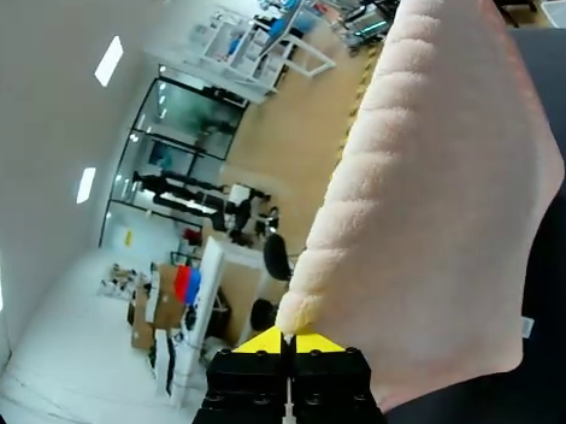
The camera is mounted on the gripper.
Nearer to camera: the towel at <431, 195>, or the surface at <127, 146>? Reply in plain English. -> The towel at <431, 195>, I think.
Distance of the towel at <431, 195> relative to the surface at <123, 365>? Reply in plain English. -> They're about 247cm apart.
The surface at <121, 355> from the surface at <194, 346>, distance? Reply in plain English. -> ~105cm
how far away is the surface at <123, 365> from the camera in this shot
Reply in plain English. -> About 159cm.
